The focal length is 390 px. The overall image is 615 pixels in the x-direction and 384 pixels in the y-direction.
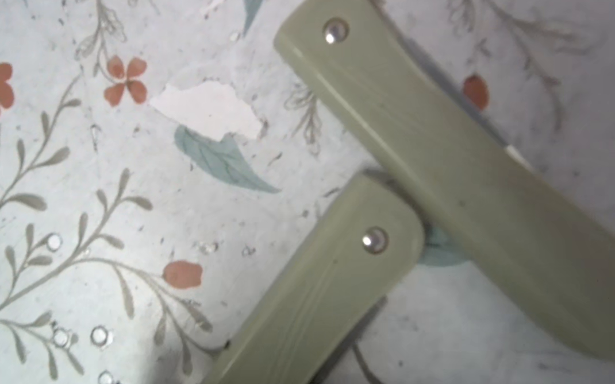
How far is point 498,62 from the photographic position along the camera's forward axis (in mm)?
105

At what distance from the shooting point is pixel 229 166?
10.4 centimetres

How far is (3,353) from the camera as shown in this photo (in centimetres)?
10.0

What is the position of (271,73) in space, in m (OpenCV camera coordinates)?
(-0.011, -0.030, 0.104)

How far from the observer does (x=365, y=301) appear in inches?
3.77

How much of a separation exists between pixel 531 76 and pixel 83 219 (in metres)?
0.12

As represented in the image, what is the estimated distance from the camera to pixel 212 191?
0.339 feet

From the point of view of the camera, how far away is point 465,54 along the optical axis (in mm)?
105

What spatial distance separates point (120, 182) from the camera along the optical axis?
103 mm

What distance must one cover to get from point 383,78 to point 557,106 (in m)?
0.04

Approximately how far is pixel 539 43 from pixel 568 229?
41mm

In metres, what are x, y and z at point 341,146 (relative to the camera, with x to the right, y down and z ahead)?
(0.007, -0.011, 0.104)

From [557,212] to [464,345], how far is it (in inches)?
1.35

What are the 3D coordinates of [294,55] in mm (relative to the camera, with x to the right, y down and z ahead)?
(-4, -31, 96)

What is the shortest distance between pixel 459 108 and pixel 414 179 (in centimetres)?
1.7

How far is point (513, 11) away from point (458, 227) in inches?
1.99

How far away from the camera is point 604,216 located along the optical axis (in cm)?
10.5

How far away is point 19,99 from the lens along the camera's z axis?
0.337 ft
